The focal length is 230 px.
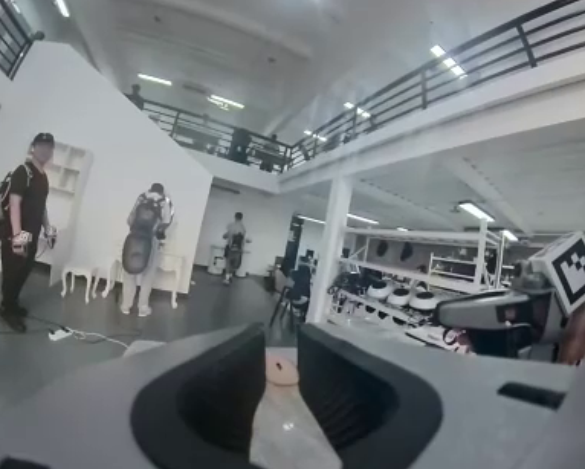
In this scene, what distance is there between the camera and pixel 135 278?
94.77 inches

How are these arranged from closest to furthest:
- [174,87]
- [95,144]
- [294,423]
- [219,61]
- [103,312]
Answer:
[294,423] → [103,312] → [95,144] → [219,61] → [174,87]

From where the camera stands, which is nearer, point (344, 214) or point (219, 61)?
point (344, 214)

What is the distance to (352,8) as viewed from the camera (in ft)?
10.96

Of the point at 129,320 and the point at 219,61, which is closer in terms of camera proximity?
the point at 129,320

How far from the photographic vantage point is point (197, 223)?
3.50m

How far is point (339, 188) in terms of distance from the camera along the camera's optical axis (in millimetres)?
3480

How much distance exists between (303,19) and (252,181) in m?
3.91

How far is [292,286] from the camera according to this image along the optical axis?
353.2 cm

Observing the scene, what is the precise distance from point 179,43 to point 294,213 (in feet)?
19.02

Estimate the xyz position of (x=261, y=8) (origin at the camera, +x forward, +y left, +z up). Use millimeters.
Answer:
(3614, 604, 4869)

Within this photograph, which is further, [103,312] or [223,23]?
[223,23]

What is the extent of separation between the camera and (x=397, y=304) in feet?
7.83

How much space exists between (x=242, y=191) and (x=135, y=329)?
4470 mm

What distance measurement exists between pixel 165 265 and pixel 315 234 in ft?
15.40

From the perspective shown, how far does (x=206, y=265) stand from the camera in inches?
225.42

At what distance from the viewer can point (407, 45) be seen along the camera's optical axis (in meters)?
3.84

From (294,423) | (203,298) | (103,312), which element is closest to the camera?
(294,423)

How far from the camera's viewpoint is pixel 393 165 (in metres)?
2.66

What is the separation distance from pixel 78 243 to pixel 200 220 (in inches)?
74.97

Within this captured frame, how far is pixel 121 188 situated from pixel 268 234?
4.16 meters

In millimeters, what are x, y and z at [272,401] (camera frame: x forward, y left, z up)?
(693, 61, -565)

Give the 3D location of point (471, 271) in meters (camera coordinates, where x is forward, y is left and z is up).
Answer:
(6.079, -5.420, -1.196)
